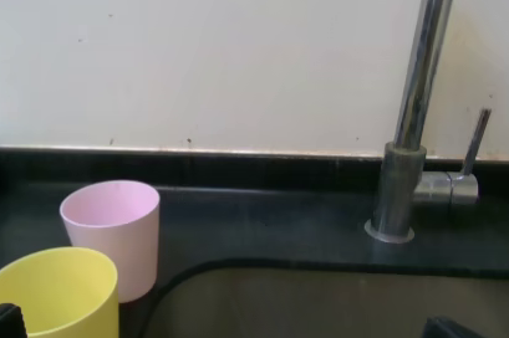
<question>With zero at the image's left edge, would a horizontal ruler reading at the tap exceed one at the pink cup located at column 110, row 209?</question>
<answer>yes</answer>
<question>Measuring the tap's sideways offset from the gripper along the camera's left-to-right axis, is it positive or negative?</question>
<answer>positive</answer>
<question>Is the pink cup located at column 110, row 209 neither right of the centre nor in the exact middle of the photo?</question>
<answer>yes</answer>
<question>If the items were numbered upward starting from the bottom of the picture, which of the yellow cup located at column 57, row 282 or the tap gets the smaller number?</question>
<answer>the yellow cup</answer>
